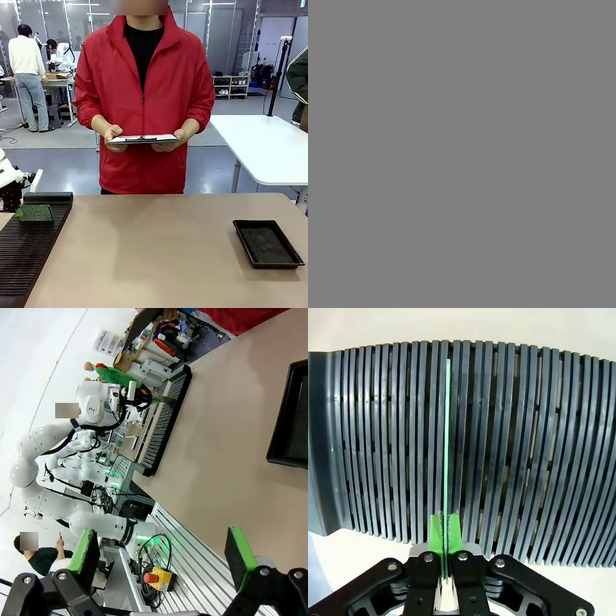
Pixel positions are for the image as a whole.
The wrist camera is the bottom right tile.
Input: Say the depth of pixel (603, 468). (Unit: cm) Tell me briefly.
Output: The estimated depth of pixel (603, 468) from the camera is 16.0 cm.
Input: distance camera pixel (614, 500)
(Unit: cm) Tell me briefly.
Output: Pixel (614, 500) is at a depth of 16.4 cm.
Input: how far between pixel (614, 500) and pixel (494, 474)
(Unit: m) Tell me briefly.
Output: The real-world distance between pixel (614, 500) and pixel (494, 474) is approximately 0.106 m.
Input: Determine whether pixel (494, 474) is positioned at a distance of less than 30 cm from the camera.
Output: Yes
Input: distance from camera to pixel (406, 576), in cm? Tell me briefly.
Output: The depth of pixel (406, 576) is 9.5 cm.
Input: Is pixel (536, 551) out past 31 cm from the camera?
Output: No
